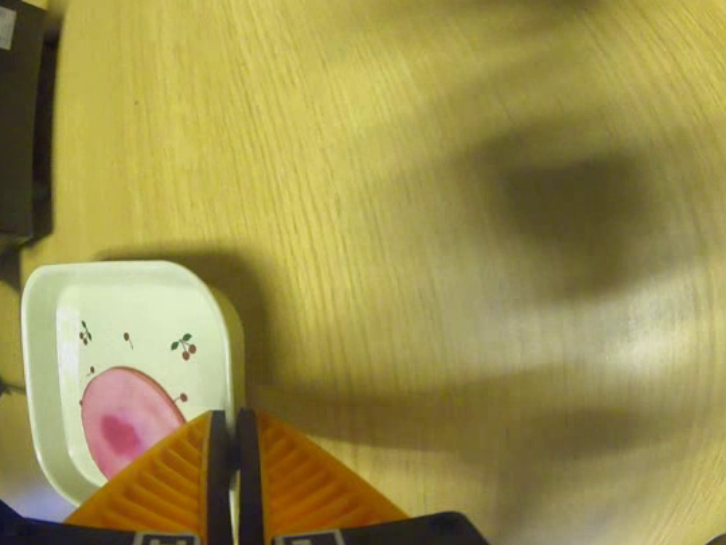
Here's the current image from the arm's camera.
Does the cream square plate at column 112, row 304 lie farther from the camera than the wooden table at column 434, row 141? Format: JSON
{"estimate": true}

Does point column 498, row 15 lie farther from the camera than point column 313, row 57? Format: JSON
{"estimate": false}

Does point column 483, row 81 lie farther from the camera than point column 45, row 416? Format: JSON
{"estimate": false}

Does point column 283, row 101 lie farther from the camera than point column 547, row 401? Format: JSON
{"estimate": true}

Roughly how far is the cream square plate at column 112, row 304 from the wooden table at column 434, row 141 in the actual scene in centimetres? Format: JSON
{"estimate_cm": 16.8}

